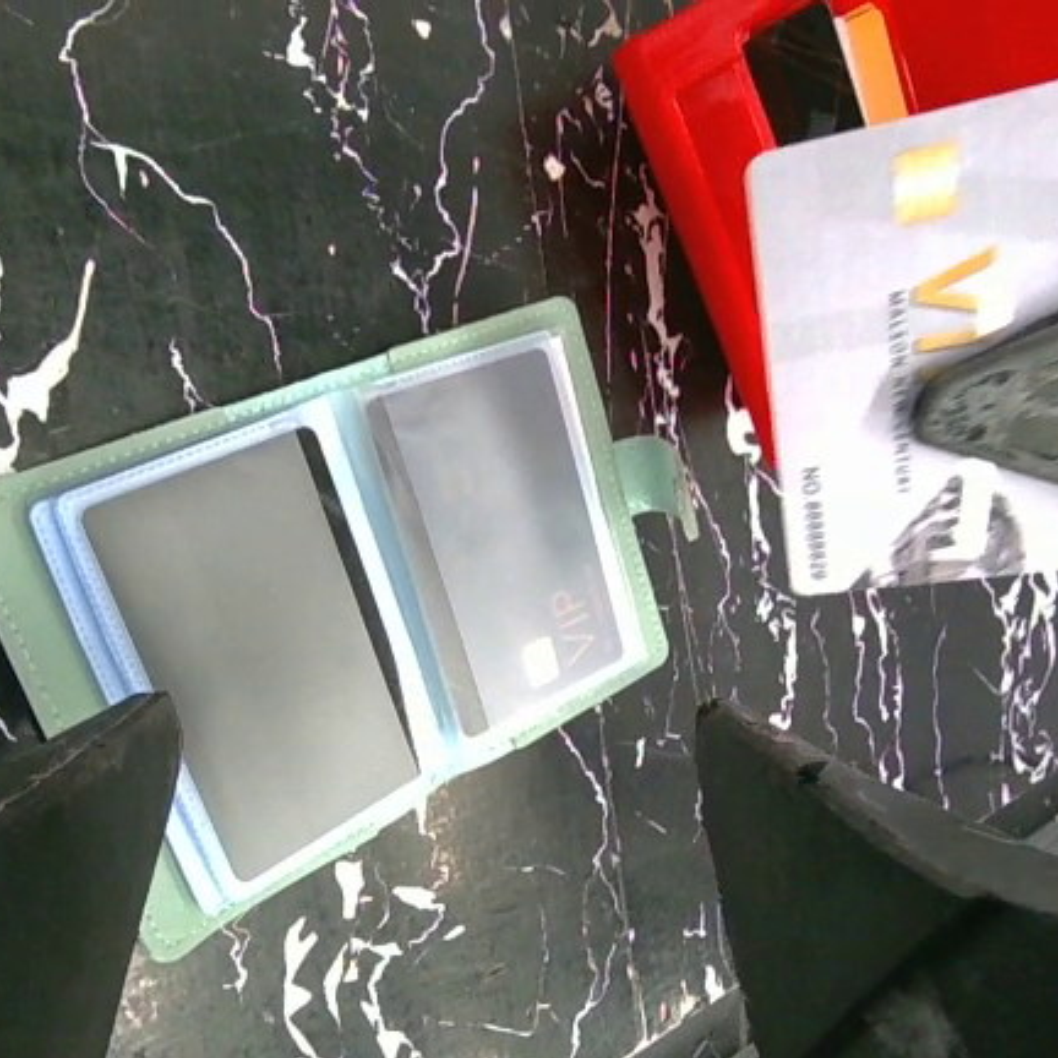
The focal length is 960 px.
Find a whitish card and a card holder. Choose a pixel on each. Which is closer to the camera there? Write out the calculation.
Whitish card: at (902, 295), depth ~ 16.0 cm
Card holder: at (341, 432), depth ~ 21.3 cm
Compare the depths: 16.0 < 21.3
Closer: whitish card
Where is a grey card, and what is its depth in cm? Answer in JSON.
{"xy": [500, 530], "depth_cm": 23.6}
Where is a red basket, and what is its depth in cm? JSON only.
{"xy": [696, 145], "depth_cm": 23.9}
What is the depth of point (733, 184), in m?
0.242
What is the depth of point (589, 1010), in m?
0.275
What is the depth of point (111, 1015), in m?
0.122
